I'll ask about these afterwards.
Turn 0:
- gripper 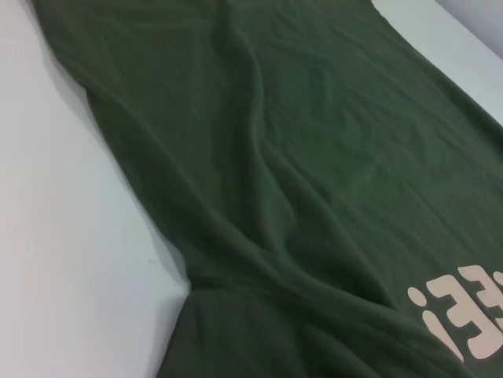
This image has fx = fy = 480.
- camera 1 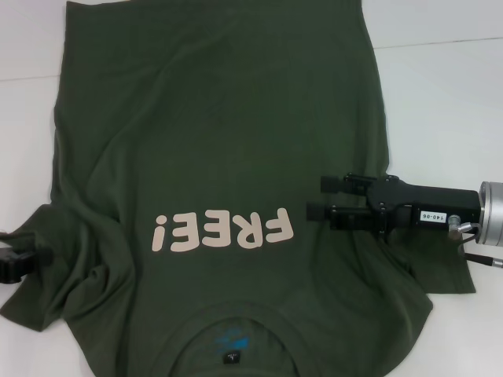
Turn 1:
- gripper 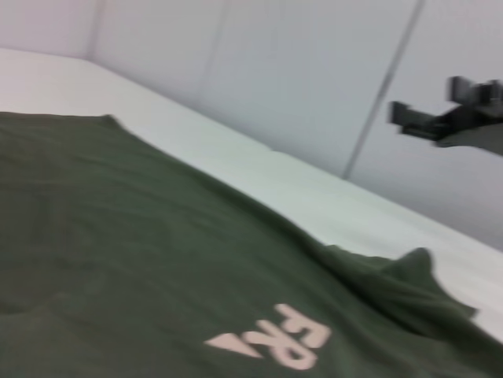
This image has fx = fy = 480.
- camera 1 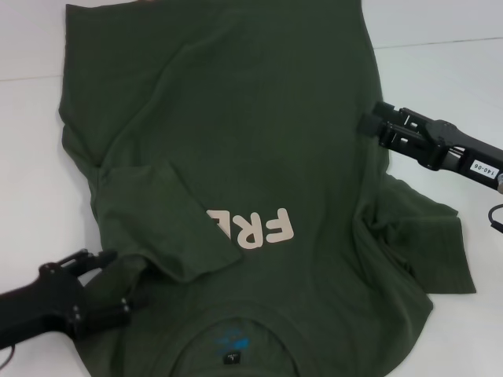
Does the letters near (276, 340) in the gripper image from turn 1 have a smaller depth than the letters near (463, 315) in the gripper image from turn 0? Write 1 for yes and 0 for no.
0
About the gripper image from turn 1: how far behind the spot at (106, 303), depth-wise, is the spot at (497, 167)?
48.6 cm
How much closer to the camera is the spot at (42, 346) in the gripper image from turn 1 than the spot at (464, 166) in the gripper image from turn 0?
19.9 cm
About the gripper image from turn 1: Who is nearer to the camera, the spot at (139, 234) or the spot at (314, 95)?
the spot at (139, 234)
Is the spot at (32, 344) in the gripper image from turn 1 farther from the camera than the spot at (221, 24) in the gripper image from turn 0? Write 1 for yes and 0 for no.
0
